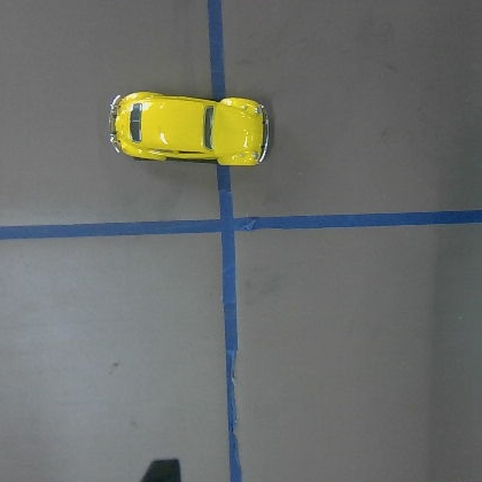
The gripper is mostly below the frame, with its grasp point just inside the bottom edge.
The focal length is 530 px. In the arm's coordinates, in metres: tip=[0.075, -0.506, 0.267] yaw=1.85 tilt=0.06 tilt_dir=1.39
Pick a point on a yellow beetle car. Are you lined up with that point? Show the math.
Yellow beetle car: at (156, 126)
Spot straight below the gripper: (299, 308)
Error right in the picture: about -0.099 m
Error up in the picture: about 0.138 m
Picture right, in the arm's axes = (cos(yaw), sin(yaw)) = (cos(1.85), sin(1.85)) = (-0.276, 0.961)
Picture up, in the arm's axes = (-sin(yaw), cos(yaw)) = (-0.961, -0.276)
Move = error right * picture right + error up * picture up = -0.099 * (-0.276, 0.961) + 0.138 * (-0.961, -0.276) = (-0.105, -0.133) m
New position = tip + move = (0.075, -0.506) + (-0.105, -0.133) = (-0.030, -0.639) m
Distance to move = sqrt((-0.105)^2 + (-0.133)^2) = 0.169 m
Lined up (within 0.02 m)? 0.169 >= 0.02, so no
